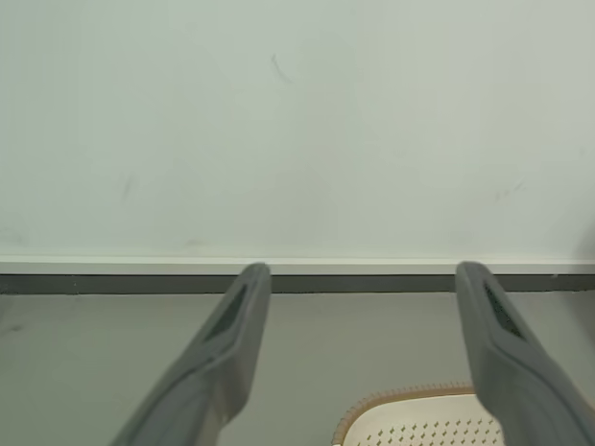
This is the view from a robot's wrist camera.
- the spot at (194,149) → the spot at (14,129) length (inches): 9
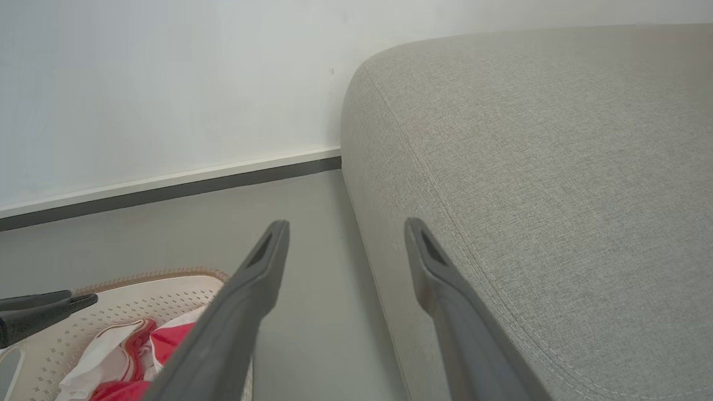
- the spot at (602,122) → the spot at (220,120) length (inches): 24
